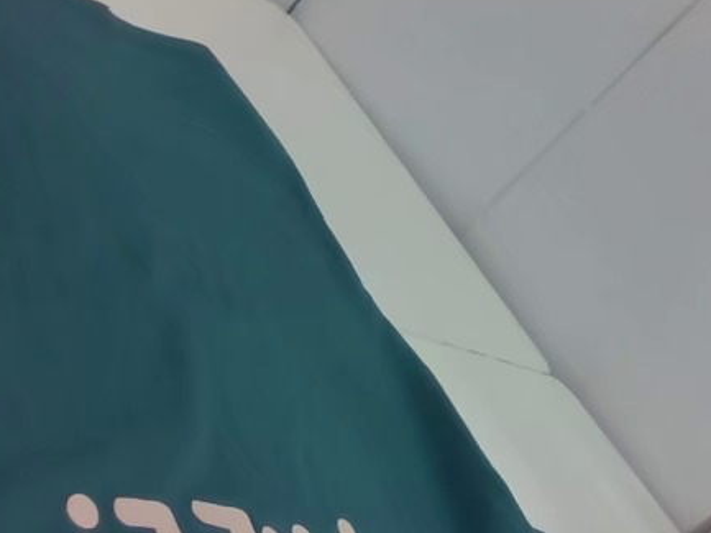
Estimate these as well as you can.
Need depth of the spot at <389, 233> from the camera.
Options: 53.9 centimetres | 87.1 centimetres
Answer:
87.1 centimetres
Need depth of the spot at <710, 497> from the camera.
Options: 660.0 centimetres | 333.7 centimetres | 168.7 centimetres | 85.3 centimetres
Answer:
85.3 centimetres
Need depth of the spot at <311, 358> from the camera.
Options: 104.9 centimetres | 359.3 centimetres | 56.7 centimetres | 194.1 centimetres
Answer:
56.7 centimetres
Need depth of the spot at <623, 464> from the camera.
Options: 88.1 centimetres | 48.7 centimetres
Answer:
88.1 centimetres
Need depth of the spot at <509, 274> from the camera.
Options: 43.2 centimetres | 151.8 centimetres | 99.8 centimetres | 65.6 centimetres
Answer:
99.8 centimetres
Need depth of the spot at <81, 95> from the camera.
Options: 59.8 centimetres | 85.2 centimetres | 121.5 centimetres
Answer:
59.8 centimetres
